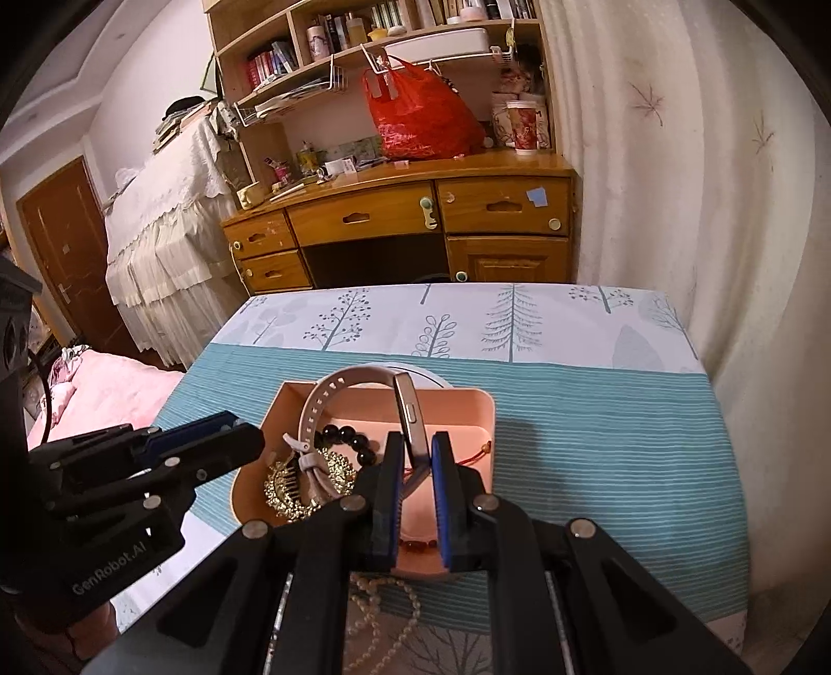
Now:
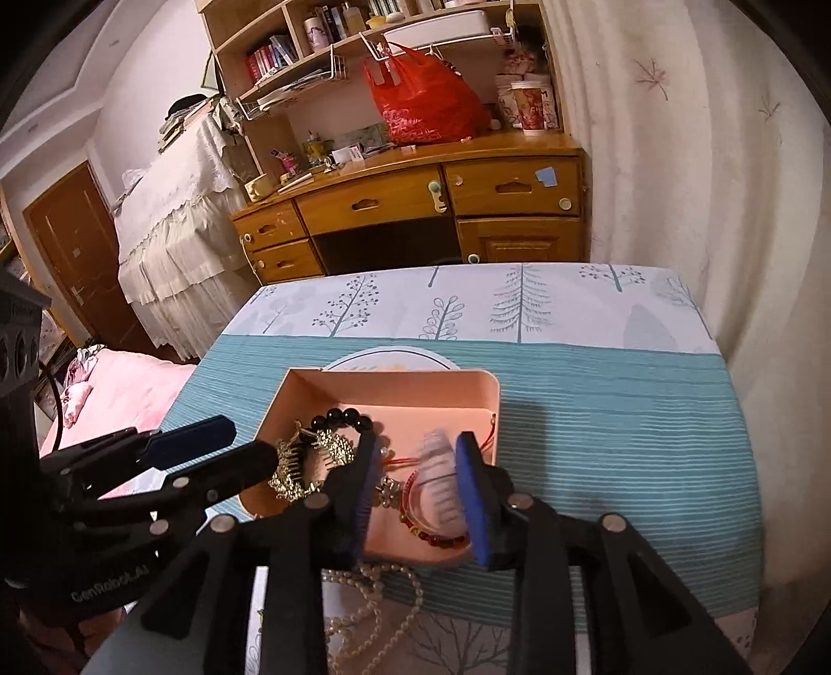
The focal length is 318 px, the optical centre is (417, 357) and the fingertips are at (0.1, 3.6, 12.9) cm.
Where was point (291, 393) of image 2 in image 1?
[285, 407]
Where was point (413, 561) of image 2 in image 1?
[410, 575]
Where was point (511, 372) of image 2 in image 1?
[504, 391]
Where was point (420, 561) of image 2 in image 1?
[418, 574]
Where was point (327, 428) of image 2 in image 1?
[323, 445]
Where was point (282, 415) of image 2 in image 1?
[277, 429]
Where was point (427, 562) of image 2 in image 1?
[424, 575]
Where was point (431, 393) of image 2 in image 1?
[425, 410]
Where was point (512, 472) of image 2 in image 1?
[507, 488]
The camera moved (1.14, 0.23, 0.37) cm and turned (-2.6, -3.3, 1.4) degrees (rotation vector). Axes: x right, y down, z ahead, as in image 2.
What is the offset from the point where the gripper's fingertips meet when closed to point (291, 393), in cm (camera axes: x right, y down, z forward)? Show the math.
Match in image 1: (285, 407)
Lens distortion: too large to triangulate
Depth: about 25.8 cm
Right of the camera: about -10.9 cm
Down from the camera: about 3.2 cm
Offset = (right, down, depth) - fingertips = (-10.9, 3.2, 25.8) - (0.1, 3.6, 12.9) = (-11.0, -0.4, 12.9) cm
Is that point where the fingertips would close? no
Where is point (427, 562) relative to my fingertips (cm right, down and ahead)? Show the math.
Match in image 1: (424, 575)
Lens distortion: too large to triangulate
Depth: about 13.9 cm
Right of the camera: about 0.5 cm
Down from the camera: about 10.6 cm
Offset = (right, down, depth) - fingertips = (0.5, 10.6, 13.9) - (0.1, 3.6, 12.9) = (0.4, 7.0, 1.0) cm
Is that point where the fingertips would close? no
